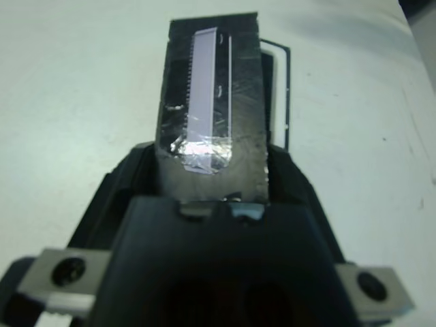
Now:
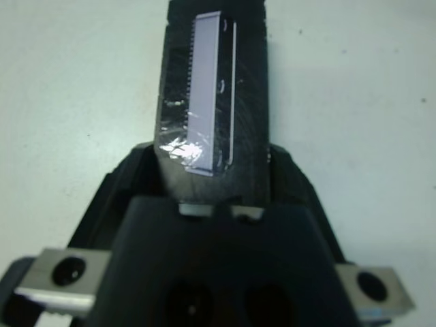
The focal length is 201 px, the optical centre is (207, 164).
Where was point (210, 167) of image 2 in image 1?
moved
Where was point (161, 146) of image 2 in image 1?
moved
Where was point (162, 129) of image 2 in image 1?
moved
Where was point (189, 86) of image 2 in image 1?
moved
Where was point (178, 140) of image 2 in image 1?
moved
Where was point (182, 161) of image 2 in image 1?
moved
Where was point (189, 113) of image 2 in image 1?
moved
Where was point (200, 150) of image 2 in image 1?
moved
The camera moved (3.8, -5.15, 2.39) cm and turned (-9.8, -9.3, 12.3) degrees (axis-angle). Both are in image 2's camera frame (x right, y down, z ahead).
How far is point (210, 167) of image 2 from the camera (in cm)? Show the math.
Match in image 1: it moved, so can't triangulate
Depth ≈ 9.4 cm
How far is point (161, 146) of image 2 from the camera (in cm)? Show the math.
Match in image 1: it moved, so can't triangulate
Depth ≈ 10.1 cm
